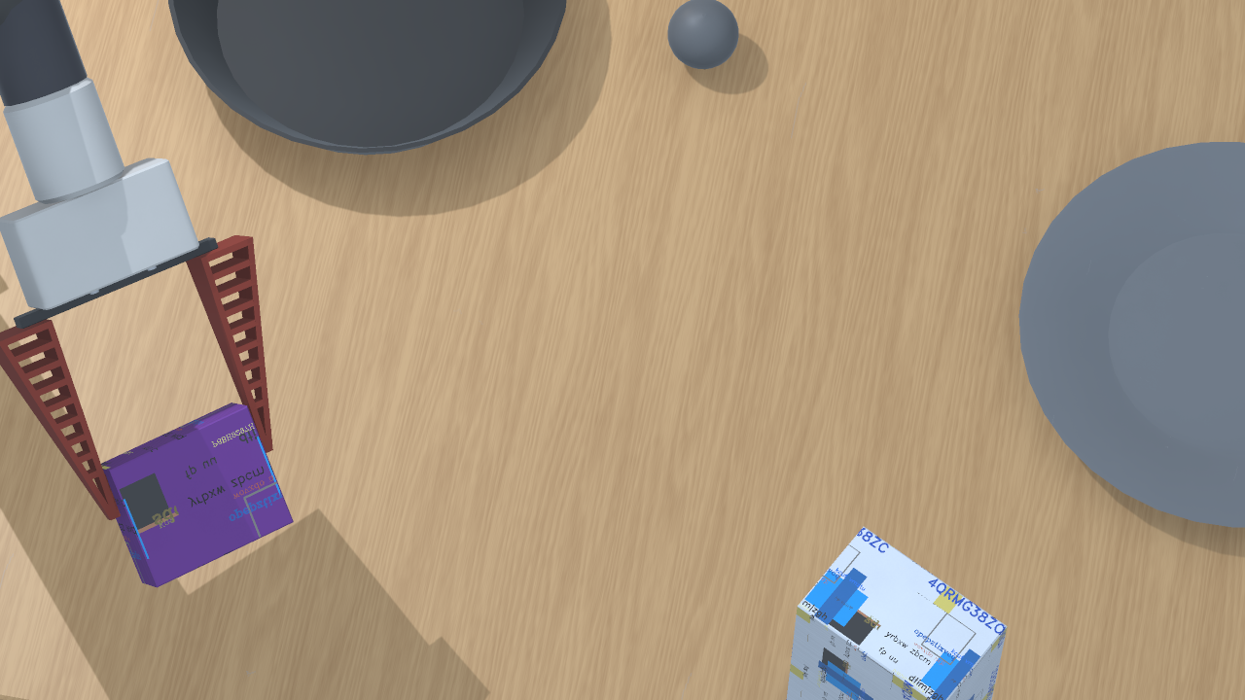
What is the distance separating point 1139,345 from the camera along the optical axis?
277.4cm

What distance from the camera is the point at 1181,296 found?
9.151 feet

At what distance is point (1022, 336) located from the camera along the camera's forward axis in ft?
9.049

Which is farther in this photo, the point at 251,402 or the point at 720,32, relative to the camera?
the point at 720,32

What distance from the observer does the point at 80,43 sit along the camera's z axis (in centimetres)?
286.2

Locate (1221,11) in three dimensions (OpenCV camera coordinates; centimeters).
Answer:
(36.4, -20.6, 288.4)

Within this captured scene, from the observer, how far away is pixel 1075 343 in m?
2.766

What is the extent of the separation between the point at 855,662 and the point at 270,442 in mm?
335

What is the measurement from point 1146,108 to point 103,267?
69.7 cm

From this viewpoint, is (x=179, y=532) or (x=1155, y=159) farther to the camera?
(x=1155, y=159)

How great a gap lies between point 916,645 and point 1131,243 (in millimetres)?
398

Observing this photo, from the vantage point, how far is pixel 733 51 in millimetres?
2844

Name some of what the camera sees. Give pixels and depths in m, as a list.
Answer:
- ball (703, 33): 2.825 m

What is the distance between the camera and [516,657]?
8.800ft

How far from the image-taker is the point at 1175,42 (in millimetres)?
2873

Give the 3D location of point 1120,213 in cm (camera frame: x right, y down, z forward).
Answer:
(29.5, -8.1, 280.4)

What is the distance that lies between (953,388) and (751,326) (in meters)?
0.124
